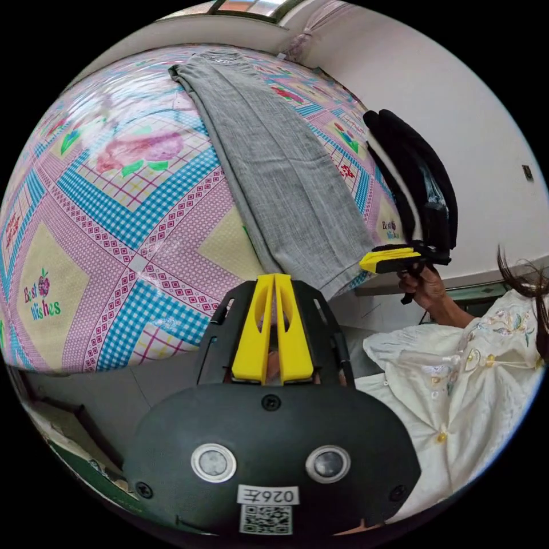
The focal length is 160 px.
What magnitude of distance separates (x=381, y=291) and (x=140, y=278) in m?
1.396

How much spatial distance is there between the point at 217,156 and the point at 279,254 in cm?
17.6

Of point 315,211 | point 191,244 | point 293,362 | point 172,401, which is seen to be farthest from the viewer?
point 315,211

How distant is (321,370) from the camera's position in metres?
0.063

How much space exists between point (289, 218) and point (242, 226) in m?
0.070

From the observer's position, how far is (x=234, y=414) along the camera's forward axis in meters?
0.042

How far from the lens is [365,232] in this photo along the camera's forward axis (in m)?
0.282

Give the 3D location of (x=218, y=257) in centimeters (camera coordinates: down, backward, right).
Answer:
(-2.7, -18.3, -7.1)

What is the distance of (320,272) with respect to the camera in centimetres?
23.2

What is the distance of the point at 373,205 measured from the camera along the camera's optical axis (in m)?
0.359

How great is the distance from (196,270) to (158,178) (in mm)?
136

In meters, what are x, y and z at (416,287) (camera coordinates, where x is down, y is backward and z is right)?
(0.013, -0.243, 0.267)

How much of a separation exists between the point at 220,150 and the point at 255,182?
78 mm

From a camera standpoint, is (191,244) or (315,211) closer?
(191,244)

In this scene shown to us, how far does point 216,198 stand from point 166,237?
0.264ft

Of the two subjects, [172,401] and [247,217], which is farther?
[247,217]

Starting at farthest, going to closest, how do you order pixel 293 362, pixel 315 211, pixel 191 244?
pixel 315 211, pixel 191 244, pixel 293 362

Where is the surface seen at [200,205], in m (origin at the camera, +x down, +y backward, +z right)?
(-0.094, -0.174, -0.096)

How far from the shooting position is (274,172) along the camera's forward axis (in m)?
0.217

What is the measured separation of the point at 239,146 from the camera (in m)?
0.196

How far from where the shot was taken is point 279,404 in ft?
0.150

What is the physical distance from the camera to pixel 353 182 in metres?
0.329

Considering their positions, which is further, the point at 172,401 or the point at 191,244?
the point at 191,244
